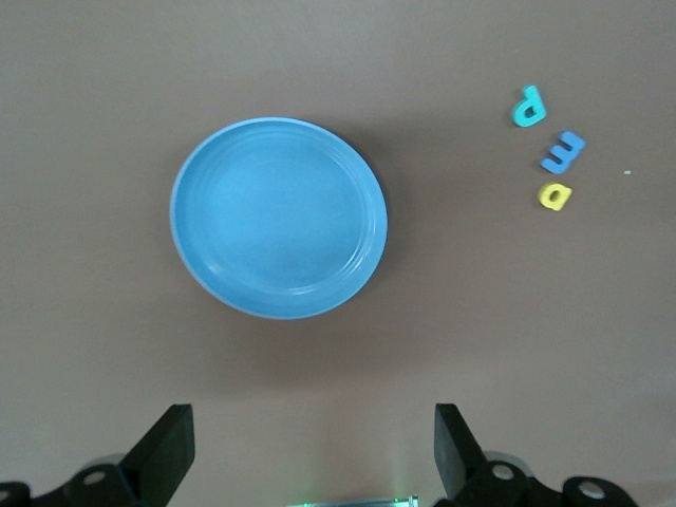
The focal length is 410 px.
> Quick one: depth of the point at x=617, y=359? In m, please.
Approx. 0.485 m.
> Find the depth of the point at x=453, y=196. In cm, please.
Approx. 39.6 cm.
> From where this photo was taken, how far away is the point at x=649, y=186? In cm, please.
Approx. 39.6 cm.
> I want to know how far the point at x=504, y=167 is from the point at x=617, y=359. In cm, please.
Approx. 29.0 cm.
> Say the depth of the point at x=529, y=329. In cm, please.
Approx. 46.3 cm.
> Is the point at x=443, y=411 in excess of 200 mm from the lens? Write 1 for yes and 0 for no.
0
